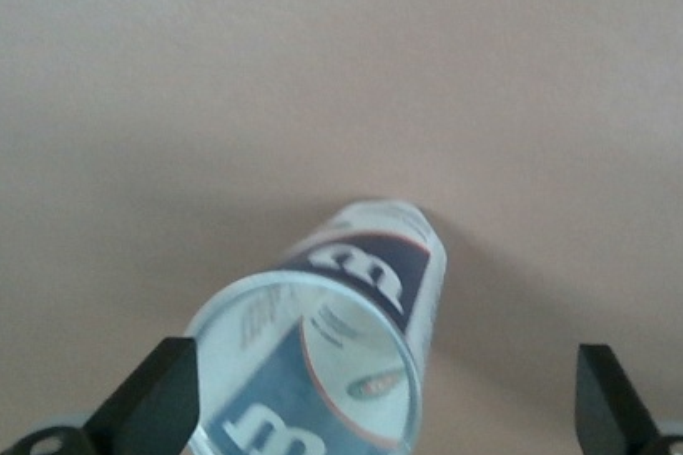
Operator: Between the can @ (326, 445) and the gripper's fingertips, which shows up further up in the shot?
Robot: The gripper's fingertips.
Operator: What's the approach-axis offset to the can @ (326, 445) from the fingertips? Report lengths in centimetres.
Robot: 5.0 centimetres.
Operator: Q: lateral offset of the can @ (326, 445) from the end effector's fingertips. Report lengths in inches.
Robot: Left 1.0 inches.
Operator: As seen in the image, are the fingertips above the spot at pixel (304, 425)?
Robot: Yes.
